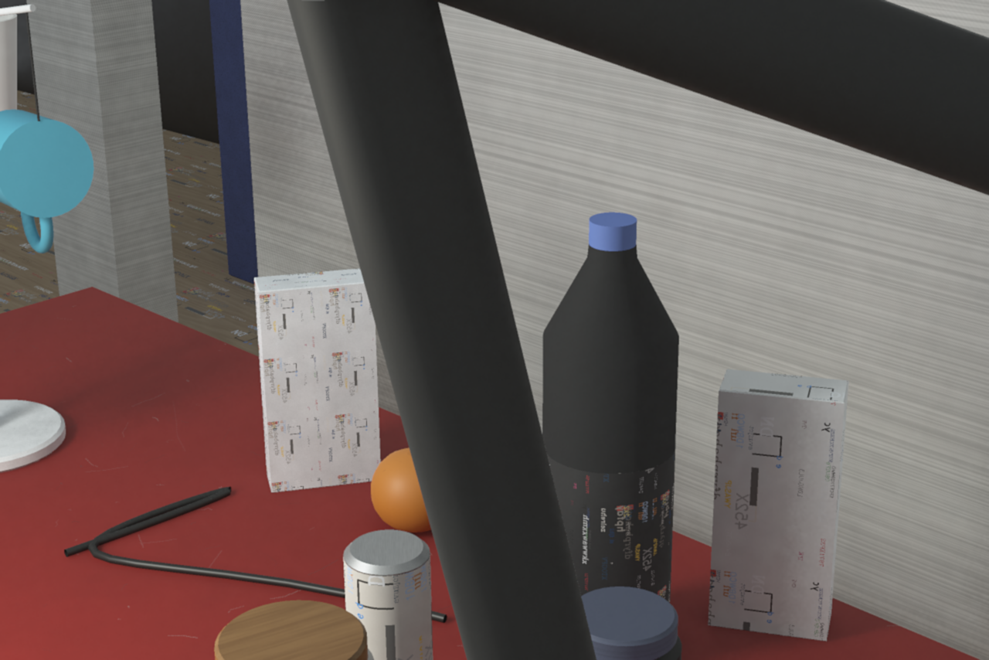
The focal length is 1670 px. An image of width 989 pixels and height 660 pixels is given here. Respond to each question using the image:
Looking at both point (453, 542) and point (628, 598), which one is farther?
point (628, 598)

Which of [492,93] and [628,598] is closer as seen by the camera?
[628,598]

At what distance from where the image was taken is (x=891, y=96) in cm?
55.8

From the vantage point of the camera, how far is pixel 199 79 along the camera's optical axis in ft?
16.203

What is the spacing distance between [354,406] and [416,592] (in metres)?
0.379

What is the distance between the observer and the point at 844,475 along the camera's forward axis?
1486mm

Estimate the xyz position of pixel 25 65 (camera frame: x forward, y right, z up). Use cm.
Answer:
(554.8, -155.8, 88.0)

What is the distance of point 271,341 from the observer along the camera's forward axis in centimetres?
133.5

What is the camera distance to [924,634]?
1471 mm

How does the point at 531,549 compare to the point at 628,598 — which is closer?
the point at 531,549

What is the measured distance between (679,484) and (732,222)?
0.929 ft

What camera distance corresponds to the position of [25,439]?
4.764ft

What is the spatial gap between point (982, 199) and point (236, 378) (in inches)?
28.10

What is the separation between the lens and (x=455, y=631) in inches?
46.57

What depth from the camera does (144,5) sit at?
286.4 centimetres

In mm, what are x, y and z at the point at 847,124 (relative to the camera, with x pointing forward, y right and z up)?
(568, 120, 70)

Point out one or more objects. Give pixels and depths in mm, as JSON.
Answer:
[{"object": "mug", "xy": [42, 171], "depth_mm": 1299}]

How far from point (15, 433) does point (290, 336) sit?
0.299 meters
